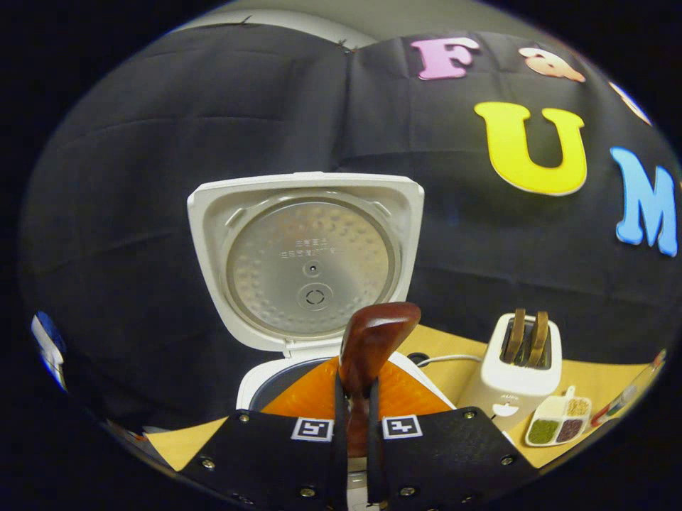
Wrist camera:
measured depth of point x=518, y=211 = 47.4cm
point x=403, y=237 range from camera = 24.1cm
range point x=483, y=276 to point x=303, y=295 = 57.9cm
